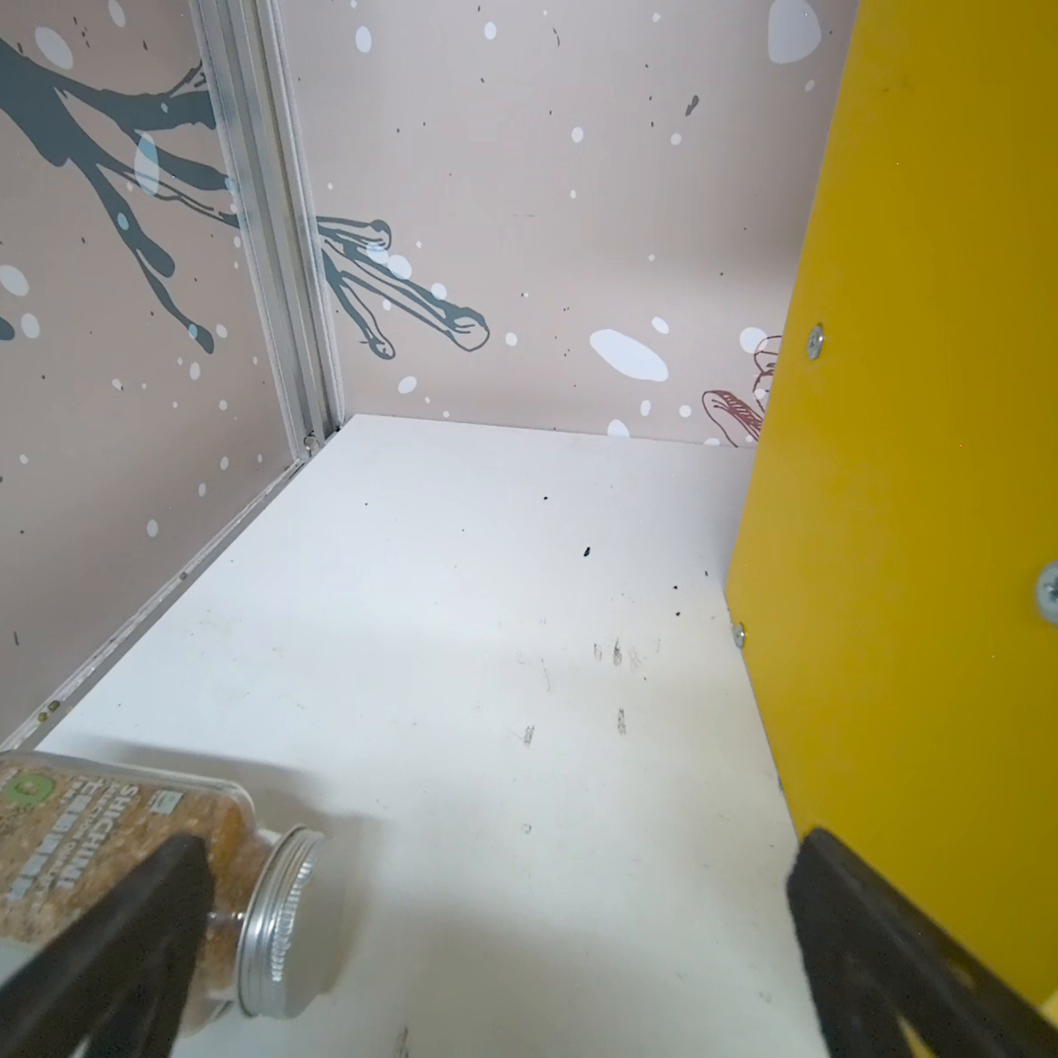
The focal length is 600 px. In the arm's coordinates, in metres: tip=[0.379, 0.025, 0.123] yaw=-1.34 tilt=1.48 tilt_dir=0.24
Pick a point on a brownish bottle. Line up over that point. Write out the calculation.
Brownish bottle: at (63, 843)
Spot straight below the gripper: below the picture
Gap right in the picture ≈ -0.118 m
Gap up in the picture ≈ 0.042 m
Picture right, in the arm's axes = (cos(yaw), sin(yaw)) = (cos(-1.34), sin(-1.34)) = (0.229, -0.973)
Picture up, in the arm's axes = (-sin(yaw), cos(yaw)) = (0.973, 0.229)
Move = gap right × picture right + gap up × picture up = -0.118 × (0.229, -0.973) + 0.042 × (0.973, 0.229) = (0.014, 0.124) m
Goal = tip + move = (0.379, 0.025) + (0.014, 0.124) = (0.393, 0.149) m
Distance to move = √(0.014² + 0.124²) = 0.125 m
Lined up before moving (within 0.02 m)? 0.125 ≥ 0.02, so no
